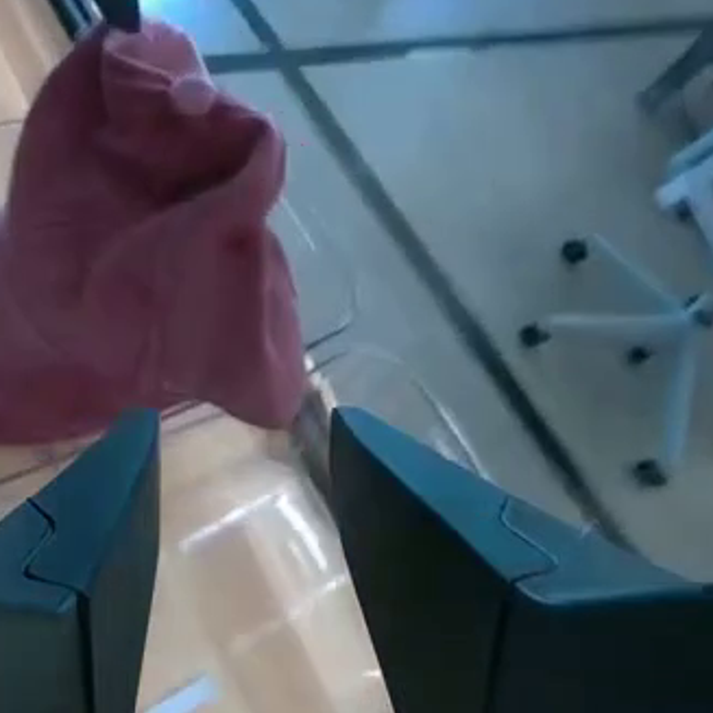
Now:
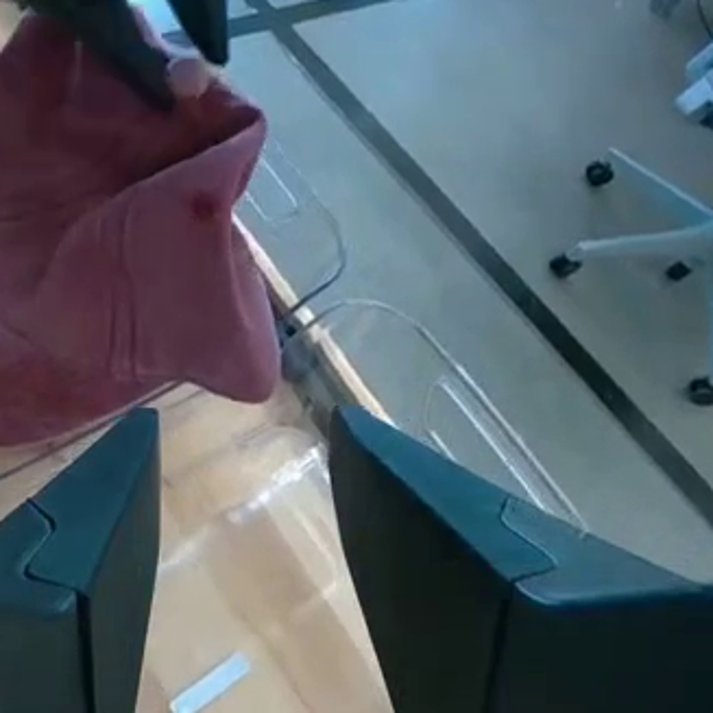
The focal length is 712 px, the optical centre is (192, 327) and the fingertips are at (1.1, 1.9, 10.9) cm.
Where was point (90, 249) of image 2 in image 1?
[129, 262]
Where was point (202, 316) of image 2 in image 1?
[232, 340]
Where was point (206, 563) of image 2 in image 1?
[184, 580]
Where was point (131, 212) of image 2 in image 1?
[170, 230]
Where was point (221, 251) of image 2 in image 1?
[255, 278]
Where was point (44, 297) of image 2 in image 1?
[78, 305]
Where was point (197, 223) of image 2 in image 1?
[233, 248]
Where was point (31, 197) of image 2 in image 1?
[73, 205]
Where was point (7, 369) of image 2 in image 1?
[31, 372]
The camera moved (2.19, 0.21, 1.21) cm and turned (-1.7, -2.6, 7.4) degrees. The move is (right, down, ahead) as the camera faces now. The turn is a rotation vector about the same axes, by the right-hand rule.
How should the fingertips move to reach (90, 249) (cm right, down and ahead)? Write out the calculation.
Match in image 1: (129, 262)
Lens distortion: small
Corrected for the turn = (129, 262) rotated by (1.7, 2.6, -7.4) degrees = (152, 248)
Parallax in x = 152 - 90 = 62 px
Pixels from centre = 152 - 192 = -40 px
Depth = (focal length · move right - pixels from centre · move ahead) / parallax = (712 · 2.19 - (-40) · 1.21) / 62 = (1559.28 - (-48.4)) / 62 = 1607.68 / 62 = 25.9 cm
Right of the camera = (x - centre x) · depth / focal length = (90 - 192) · 25.9 / 712 = -3.7 cm
Down from the camera = (y - centre y) · depth / focal length = (249 - 327) · 25.9 / 712 = -2.8 cm
From the fingertips = (right, down, depth) - fingertips = (-3.7, -2.8, 25.9) - (1.1, 1.9, 10.9) = (-4.8, -4.7, 15.0) cm
Between the fingers? no
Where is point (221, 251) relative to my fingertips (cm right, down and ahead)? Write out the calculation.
Match in image 1: (255, 278)
Lens distortion: small
Corrected for the turn = (255, 278) rotated by (1.7, 2.6, -7.4) degrees = (280, 247)
Parallax in x = 280 - 221 = 59 px
Pixels from centre = 280 - 192 = 88 px
Depth = (focal length · move right - pixels from centre · move ahead) / parallax = (712 · 2.19 - 88 · 1.21) / 59 = (1559.28 - 106.48) / 59 = 1452.8 / 59 = 24.6 cm
Right of the camera = (x - centre x) · depth / focal length = (221 - 192) · 24.6 / 712 = 1.0 cm
Down from the camera = (y - centre y) · depth / focal length = (251 - 327) · 24.6 / 712 = -2.6 cm
From the fingertips = (right, down, depth) - fingertips = (1.0, -2.6, 24.6) - (1.1, 1.9, 10.9) = (-0.1, -4.5, 13.7) cm
Between the fingers? no
